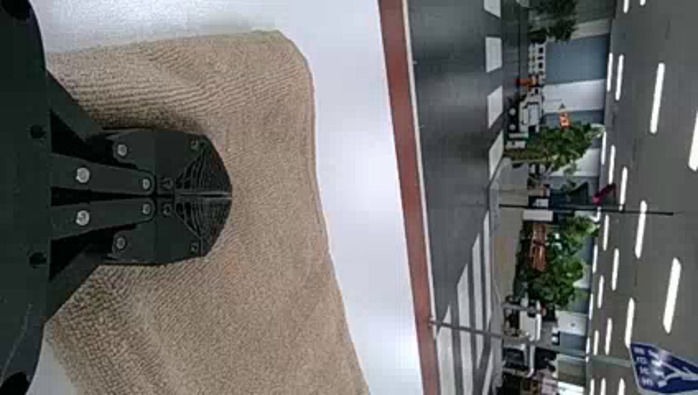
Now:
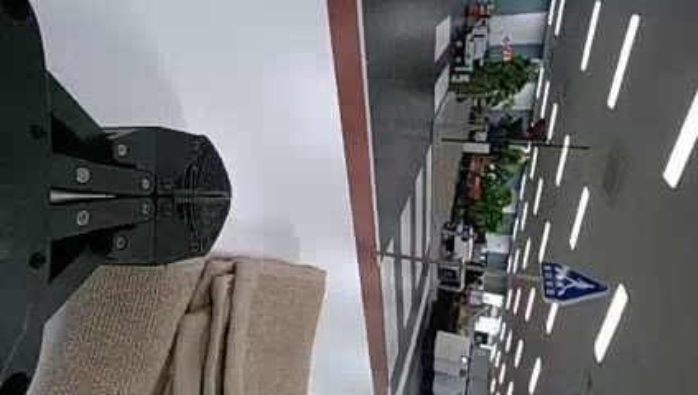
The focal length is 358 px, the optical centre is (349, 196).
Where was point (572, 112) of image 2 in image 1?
[645, 176]
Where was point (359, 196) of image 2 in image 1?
[413, 260]
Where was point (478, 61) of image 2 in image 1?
[533, 127]
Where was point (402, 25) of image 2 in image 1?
[454, 94]
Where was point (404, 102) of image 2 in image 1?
[458, 167]
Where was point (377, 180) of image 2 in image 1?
[432, 244]
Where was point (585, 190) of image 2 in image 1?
[675, 263]
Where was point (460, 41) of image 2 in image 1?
[513, 109]
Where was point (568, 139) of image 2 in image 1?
[645, 204]
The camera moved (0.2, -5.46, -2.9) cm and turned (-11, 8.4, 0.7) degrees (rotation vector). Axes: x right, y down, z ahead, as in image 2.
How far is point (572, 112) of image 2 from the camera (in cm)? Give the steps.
In image 1: (645, 176)
Lens distortion: small
With the camera's turn undone = (645, 176) rotated by (11, -8.4, -0.7) degrees = (572, 108)
Shift in y = 108 - 112 = -4 px, too small to triangulate
Depth: about 771.1 cm
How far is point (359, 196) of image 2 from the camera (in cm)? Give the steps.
In image 1: (413, 260)
Lens distortion: small
With the camera's turn undone = (413, 260) rotated by (11, -8.4, -0.7) degrees = (359, 190)
Shift in y = 190 - 196 = -6 px, too small to triangulate
Depth: about 326.7 cm
